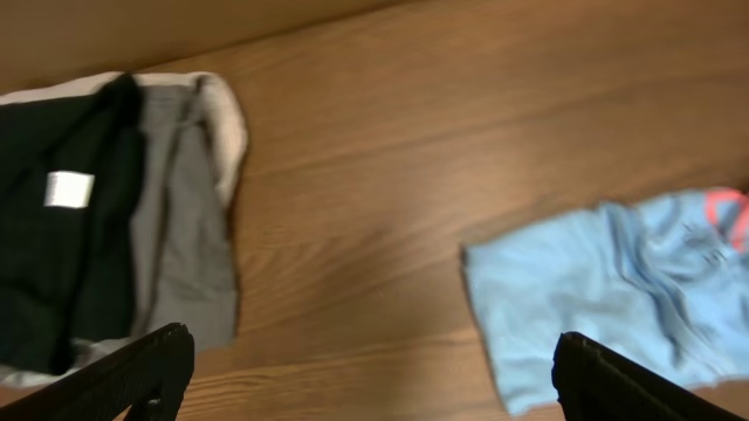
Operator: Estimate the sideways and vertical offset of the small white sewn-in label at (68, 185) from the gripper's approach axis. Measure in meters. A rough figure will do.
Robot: left by 0.24 metres, then down by 0.04 metres
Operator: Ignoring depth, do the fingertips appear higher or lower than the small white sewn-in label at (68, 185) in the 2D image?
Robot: lower
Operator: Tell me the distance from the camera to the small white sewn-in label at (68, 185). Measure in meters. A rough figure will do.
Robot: 0.29 metres
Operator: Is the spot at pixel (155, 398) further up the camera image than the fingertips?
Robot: no
